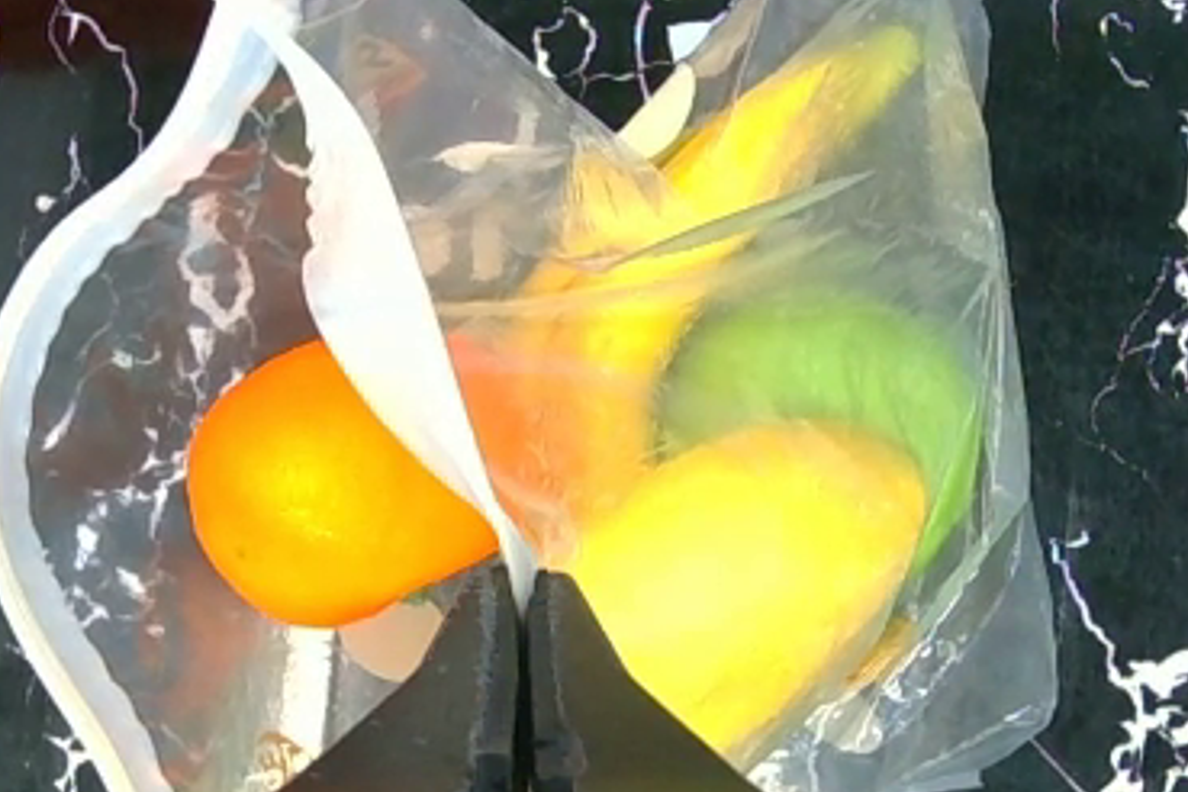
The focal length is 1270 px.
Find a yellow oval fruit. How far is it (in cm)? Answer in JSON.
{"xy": [751, 561], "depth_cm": 24.9}
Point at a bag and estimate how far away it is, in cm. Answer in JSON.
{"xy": [700, 346], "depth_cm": 28.8}
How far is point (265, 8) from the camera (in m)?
0.192
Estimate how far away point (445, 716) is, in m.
0.099
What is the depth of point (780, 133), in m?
0.317
